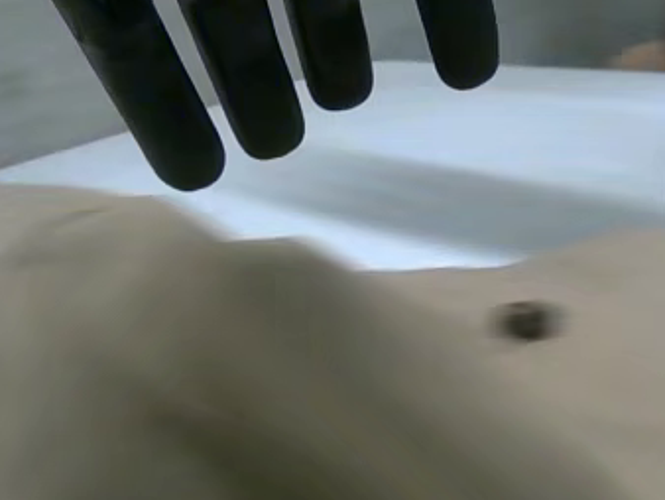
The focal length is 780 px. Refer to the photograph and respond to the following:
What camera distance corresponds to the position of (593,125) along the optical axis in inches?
22.63

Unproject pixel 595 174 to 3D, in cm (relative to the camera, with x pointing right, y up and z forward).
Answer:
(16.7, 4.8, 47.6)

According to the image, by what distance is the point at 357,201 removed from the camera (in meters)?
0.506

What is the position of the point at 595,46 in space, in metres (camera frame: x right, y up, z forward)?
(0.405, 0.316, 1.151)

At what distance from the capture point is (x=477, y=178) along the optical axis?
50.5 centimetres

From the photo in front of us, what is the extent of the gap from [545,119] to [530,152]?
8.2cm

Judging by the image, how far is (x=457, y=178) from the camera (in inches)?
20.13

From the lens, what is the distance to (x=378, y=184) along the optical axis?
0.530 m

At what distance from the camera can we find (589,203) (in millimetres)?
436

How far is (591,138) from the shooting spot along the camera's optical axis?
54.5cm

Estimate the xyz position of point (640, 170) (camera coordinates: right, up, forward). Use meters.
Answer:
(0.197, 0.051, 0.474)

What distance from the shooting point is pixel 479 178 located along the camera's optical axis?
19.84 inches

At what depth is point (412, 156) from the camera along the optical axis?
57.2 cm
